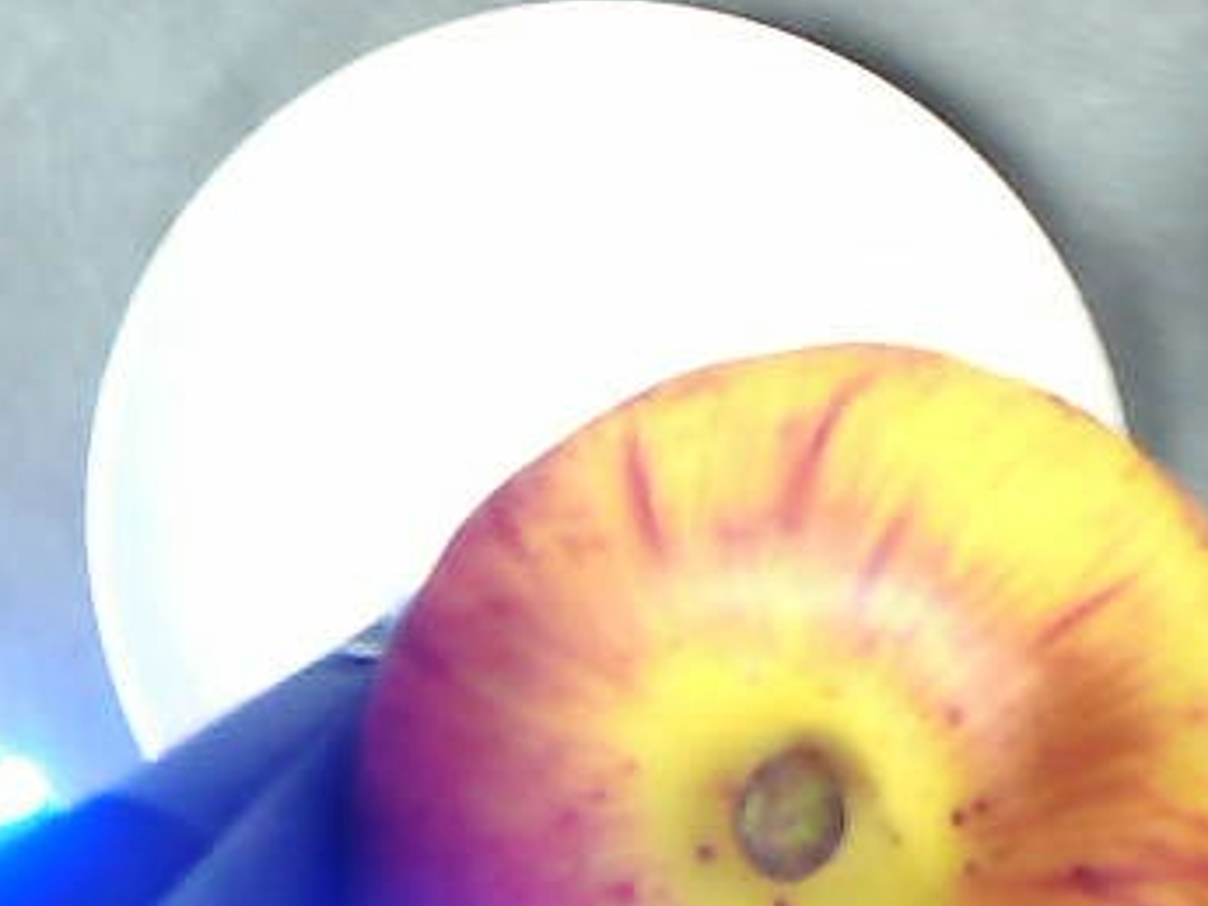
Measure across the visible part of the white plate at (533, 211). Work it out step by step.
Actual span ≈ 18.2 cm
Edges: (87, 463), (978, 156)
Span in pixels = √((978 - 87)² + (463 - 156)²) = 942 px
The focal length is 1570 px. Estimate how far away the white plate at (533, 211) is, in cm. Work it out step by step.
Depth = focal length × actual span / span in pixels = 1570 × 18.2 / 942 = 30.3 cm
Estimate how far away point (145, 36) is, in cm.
33.4
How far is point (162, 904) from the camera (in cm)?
8.4
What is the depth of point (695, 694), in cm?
9.3
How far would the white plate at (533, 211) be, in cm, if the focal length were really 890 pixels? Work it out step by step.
Depth = focal length × actual span / span in pixels = 890 × 18.2 / 942 = 17.2 cm
